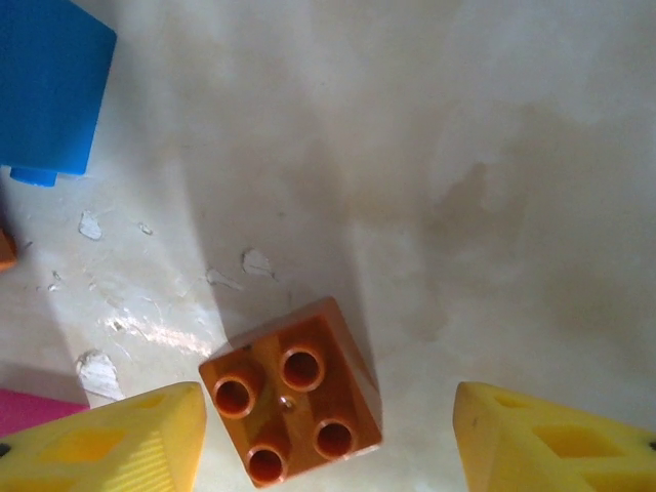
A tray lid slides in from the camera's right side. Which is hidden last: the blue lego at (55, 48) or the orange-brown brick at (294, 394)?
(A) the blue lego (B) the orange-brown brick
A
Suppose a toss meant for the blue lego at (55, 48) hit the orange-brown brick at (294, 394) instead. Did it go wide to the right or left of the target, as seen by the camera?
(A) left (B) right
B
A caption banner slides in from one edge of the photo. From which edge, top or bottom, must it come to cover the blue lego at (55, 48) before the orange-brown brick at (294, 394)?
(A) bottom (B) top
B
